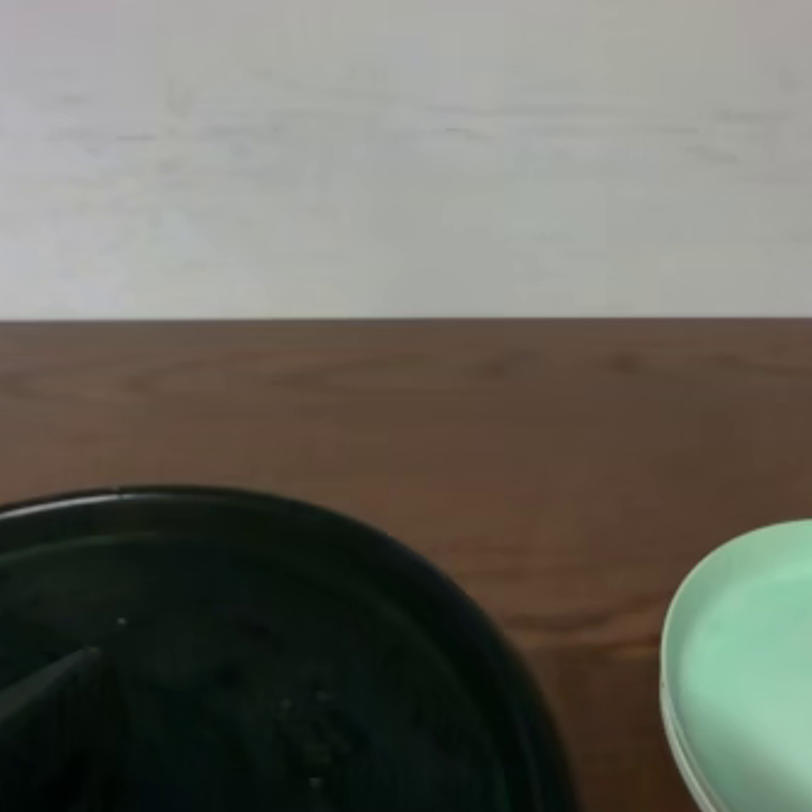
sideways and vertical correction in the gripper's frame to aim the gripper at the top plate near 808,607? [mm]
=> 121 right / 122 down
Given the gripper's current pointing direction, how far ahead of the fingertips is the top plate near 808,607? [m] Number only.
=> 0.180
